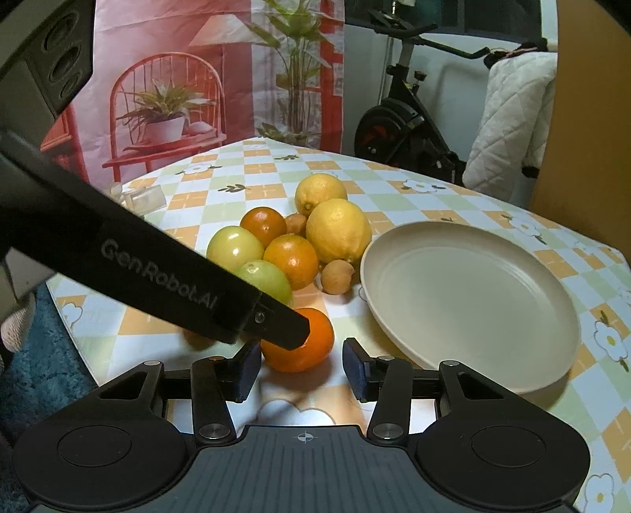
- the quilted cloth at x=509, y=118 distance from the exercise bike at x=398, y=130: 0.634 m
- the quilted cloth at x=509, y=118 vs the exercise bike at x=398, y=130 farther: The exercise bike
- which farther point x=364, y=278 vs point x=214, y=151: Point x=214, y=151
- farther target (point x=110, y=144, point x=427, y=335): Point x=110, y=144
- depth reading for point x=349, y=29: 1.128 m
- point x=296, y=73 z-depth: 0.919 m
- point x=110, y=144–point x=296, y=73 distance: 0.719 m
